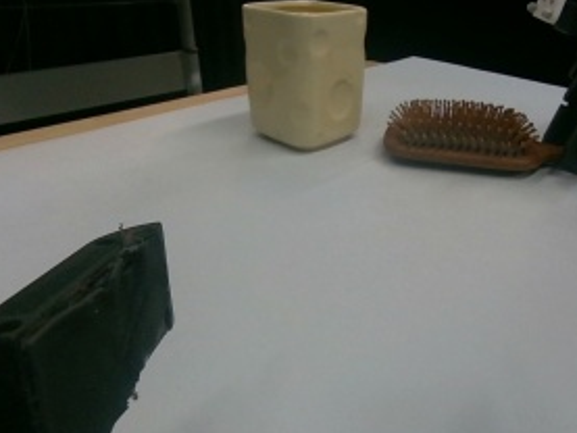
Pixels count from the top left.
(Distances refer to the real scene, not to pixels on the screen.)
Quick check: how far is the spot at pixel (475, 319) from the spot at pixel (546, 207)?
approx. 14.2 centimeters
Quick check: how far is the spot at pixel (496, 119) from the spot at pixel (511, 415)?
approx. 25.5 centimeters
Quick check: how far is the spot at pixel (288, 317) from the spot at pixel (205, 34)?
approx. 204.5 centimeters
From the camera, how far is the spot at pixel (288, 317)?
approx. 21.8 centimeters
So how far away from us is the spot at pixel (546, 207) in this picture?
approx. 30.1 centimeters
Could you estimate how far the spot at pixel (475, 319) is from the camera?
approx. 21.0 centimeters
